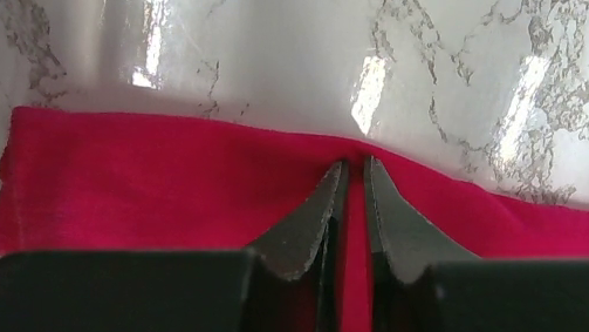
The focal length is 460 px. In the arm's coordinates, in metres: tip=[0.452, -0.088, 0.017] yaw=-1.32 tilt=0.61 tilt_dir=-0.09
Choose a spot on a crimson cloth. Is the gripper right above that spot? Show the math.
Crimson cloth: pixel (96, 181)
Where the gripper would land: (350, 164)
Error right in the image ≈ -0.075 m
Error up in the image ≈ 0.006 m (measured parallel to the ground, though from here the point appears below the landing spot)
Image right, in the arm's axes = (cos(yaw), sin(yaw)) = (cos(-1.32), sin(-1.32)) = (0.248, -0.969)
Image up, in the arm's axes = (-sin(yaw), cos(yaw)) = (0.969, 0.248)
Move = error right · image right + error up · image up = -0.075 · (0.248, -0.969) + 0.006 · (0.969, 0.248) = (-0.013, 0.074) m
New position = tip + move = (0.452, -0.088) + (-0.013, 0.074) = (0.439, -0.014) m
Distance to move = √((-0.013)² + 0.074²) = 0.075 m
Lined up (within 0.02 m)? 0.075 ≥ 0.02, so no
